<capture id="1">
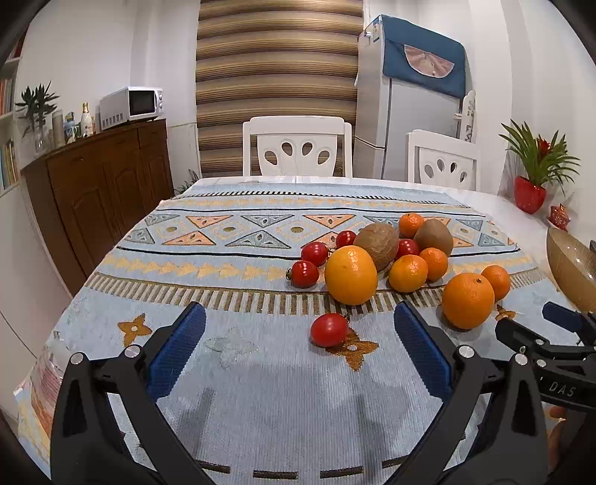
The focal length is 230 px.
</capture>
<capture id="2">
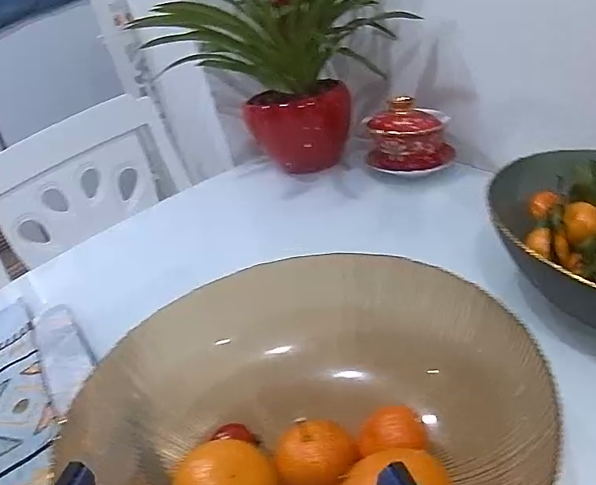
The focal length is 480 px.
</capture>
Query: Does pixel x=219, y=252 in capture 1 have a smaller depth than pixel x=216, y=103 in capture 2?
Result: yes
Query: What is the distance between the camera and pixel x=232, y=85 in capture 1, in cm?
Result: 145.5 cm
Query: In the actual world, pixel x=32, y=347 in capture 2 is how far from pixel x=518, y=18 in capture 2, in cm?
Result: 62.2 cm
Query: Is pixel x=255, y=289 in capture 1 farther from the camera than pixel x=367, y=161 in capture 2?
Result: no
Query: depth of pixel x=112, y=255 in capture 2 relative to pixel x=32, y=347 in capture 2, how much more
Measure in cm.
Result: 18.1 cm
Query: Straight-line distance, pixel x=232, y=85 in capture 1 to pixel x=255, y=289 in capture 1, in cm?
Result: 181.0 cm
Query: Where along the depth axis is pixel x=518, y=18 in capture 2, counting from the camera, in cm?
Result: 46.5 cm
